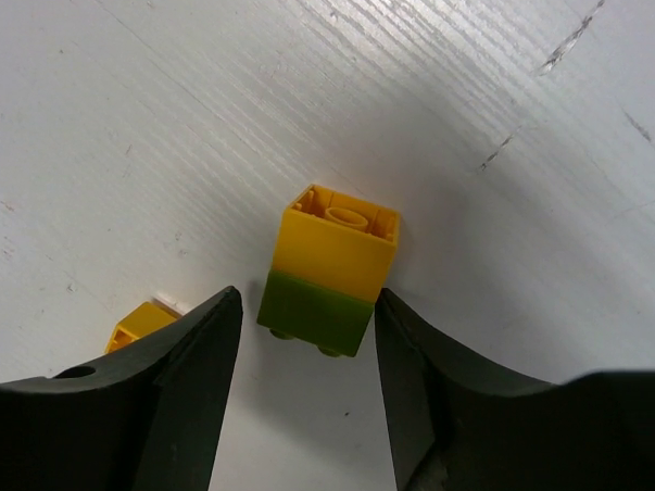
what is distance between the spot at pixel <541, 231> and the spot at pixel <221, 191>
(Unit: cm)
Close to 11 centimeters.
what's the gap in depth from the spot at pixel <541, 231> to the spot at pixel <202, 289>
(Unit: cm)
Around 3 centimeters, I think.
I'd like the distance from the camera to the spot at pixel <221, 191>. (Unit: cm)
Its depth is about 15 centimeters.
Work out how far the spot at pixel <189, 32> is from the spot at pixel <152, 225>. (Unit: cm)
Straight line: 7 centimeters.
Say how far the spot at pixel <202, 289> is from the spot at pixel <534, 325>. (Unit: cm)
Straight line: 12 centimeters.
